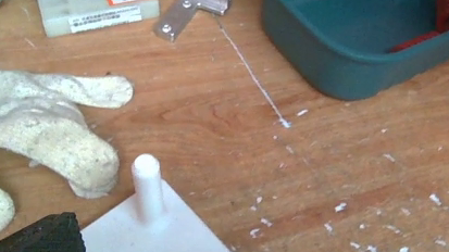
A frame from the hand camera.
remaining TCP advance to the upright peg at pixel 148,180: 99 millimetres
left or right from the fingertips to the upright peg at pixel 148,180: left
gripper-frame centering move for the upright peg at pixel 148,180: 69 millimetres left, 65 millimetres down
